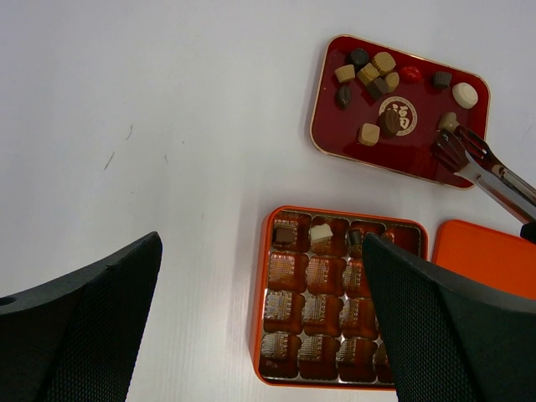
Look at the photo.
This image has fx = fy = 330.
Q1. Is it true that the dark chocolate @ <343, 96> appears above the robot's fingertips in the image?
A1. Yes.

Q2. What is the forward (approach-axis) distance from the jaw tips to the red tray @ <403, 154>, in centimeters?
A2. It's 24.4 centimeters.

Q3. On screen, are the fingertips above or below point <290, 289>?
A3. In the picture, the fingertips are above point <290, 289>.

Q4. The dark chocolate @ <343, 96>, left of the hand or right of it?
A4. Right, that's it.

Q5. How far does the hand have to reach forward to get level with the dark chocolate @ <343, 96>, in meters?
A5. About 0.292 meters along the axis.

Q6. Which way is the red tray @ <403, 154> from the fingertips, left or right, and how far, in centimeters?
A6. Close to 18.4 centimeters to the right.

